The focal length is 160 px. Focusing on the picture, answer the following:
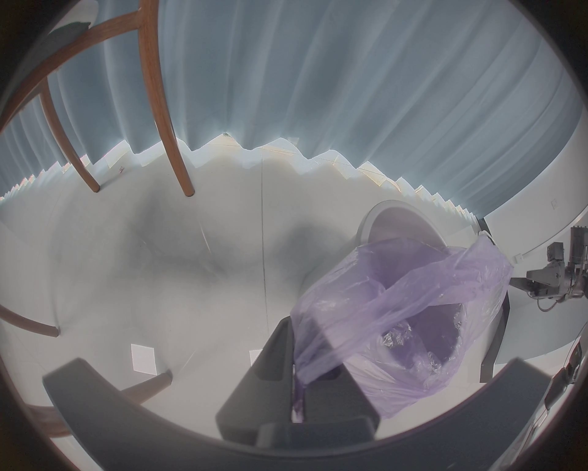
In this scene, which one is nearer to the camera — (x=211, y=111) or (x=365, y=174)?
(x=211, y=111)

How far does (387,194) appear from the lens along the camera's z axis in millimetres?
612

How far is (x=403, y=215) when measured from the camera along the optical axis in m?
0.195

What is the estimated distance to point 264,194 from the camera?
0.419 m

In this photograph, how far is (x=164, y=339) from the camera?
8.52 inches

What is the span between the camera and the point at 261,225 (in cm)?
37.7

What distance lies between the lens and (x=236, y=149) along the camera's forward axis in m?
0.469

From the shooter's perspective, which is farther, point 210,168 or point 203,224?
point 210,168

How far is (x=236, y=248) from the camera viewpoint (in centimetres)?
33.7

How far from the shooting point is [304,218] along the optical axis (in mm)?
425

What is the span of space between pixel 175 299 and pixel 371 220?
0.359m

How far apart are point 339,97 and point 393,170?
0.420 meters

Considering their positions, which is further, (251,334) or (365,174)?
(365,174)

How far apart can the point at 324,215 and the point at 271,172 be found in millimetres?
208

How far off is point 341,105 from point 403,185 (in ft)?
1.882

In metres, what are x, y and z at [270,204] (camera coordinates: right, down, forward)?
(-0.062, -0.083, 0.411)

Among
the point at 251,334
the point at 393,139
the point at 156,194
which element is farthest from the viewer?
the point at 393,139

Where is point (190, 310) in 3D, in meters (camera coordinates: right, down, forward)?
(-0.202, 0.144, 0.258)

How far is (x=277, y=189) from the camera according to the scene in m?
0.439

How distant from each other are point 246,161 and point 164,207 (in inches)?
10.73

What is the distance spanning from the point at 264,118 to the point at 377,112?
1.137 feet

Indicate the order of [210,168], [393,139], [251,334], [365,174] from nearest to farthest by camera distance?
[251,334] < [210,168] < [393,139] < [365,174]

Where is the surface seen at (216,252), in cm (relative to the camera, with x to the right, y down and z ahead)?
(-16.7, 3.5, 32.0)
